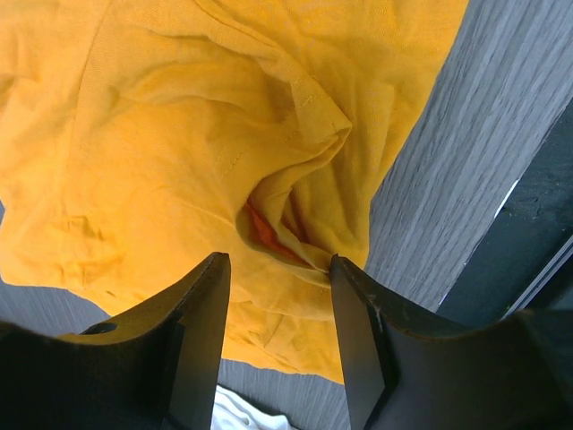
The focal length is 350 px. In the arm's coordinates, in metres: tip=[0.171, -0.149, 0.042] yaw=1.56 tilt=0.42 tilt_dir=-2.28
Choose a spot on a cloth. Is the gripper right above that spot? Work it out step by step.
Cloth: at (175, 130)
Going straight down, the gripper lands at: (282, 253)
Gap right in the picture ≈ -0.052 m
Gap up in the picture ≈ 0.044 m
Picture right, in the arm's axes = (cos(yaw), sin(yaw)) = (cos(1.56), sin(1.56)) = (0.011, 1.000)
Picture up, in the arm's axes = (-sin(yaw), cos(yaw)) = (-1.000, 0.011)
Move = gap right × picture right + gap up × picture up = -0.052 × (0.011, 1.000) + 0.044 × (-1.000, 0.011) = (-0.045, -0.052) m
New position = tip + move = (0.171, -0.149) + (-0.045, -0.052) = (0.126, -0.201) m
Length of the move = √((-0.045)² + (-0.052)²) = 0.069 m
Lined up (within 0.02 m)? 0.069 ≥ 0.02, so no
